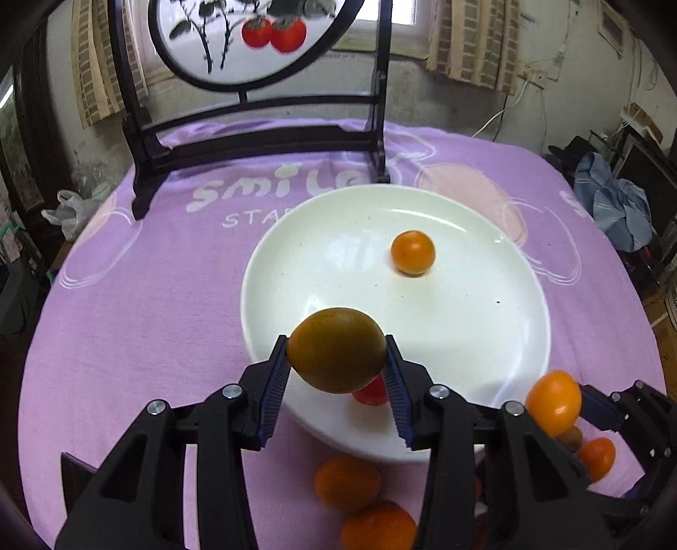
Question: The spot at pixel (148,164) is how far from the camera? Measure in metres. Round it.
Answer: 0.29m.

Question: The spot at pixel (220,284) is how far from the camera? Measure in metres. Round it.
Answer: 0.22m.

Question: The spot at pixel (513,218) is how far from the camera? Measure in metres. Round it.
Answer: 0.27m.

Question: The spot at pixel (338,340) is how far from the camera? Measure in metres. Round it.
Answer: 0.10m.

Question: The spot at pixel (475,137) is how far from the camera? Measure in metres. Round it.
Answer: 0.85m.

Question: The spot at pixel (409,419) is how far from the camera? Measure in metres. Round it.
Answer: 0.07m.

